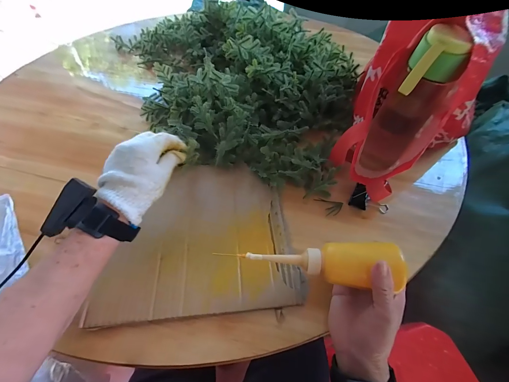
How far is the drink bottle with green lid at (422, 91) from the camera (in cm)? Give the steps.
Opposite edges: (462, 27), (373, 177)
Actual size ≈ 26.6 cm
Size in the image = √((462 - 373)² + (177 - 27)²) = 174 px
Focal length ≈ 240 px
Depth = focal length · actual size / size in the image = 240 · 26.6 / 174 = 36.7 cm
